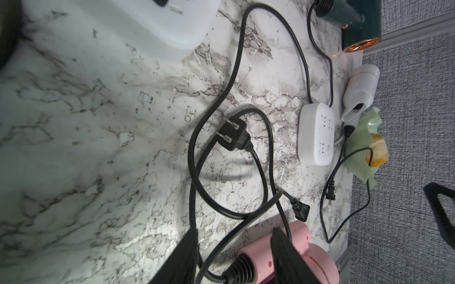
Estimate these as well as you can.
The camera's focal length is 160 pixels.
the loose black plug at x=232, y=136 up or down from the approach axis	up
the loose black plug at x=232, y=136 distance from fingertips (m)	0.071
